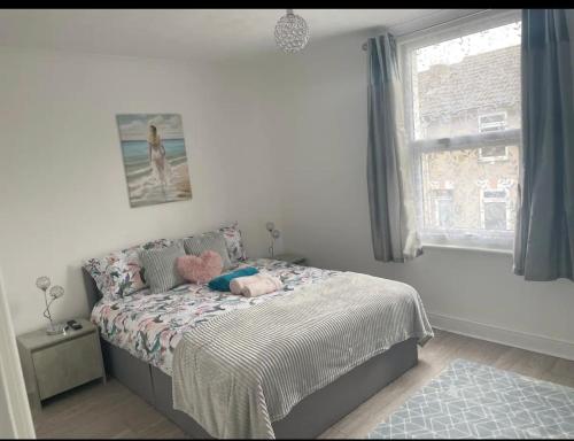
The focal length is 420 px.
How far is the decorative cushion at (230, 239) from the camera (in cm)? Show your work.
Edges: (226, 224), (242, 261)
Real size: about 35.5 cm
Size in the image = sqrt((242 - 226)^2 + (261 - 224)^2) = 40 px
Distance = focal length * real size / size in the image = 420 * 35.5 / 40 = 372.8 cm
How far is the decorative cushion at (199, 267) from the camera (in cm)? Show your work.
Edges: (176, 266), (223, 266)
Real size: about 35.6 cm
Size in the image = 223 - 176 = 47 px
Distance = focal length * real size / size in the image = 420 * 35.6 / 47 = 318.1 cm
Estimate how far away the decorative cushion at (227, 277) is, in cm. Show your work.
Edges: (210, 289), (257, 268)
Real size: about 36.5 cm
Size in the image = sqrt((257 - 210)^2 + (289 - 268)^2) = 51 px
Distance = focal length * real size / size in the image = 420 * 36.5 / 51 = 300.6 cm
